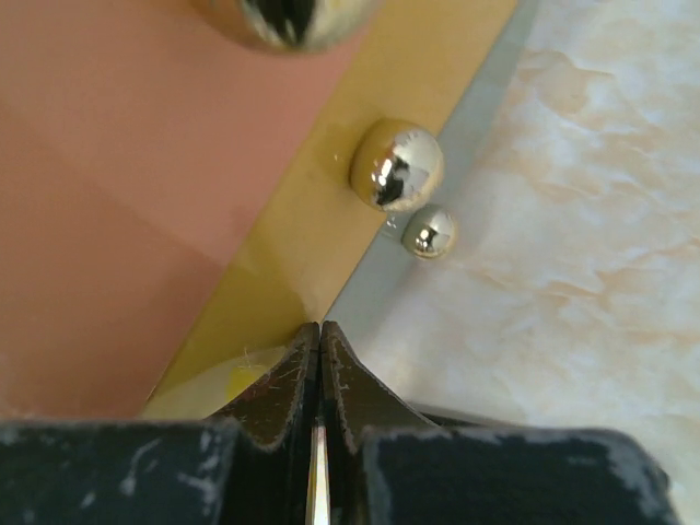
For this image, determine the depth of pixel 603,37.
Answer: 238 mm
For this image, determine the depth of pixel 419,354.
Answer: 243 mm
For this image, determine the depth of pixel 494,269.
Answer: 238 mm
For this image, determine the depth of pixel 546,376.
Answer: 225 mm
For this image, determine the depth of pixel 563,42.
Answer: 243 mm
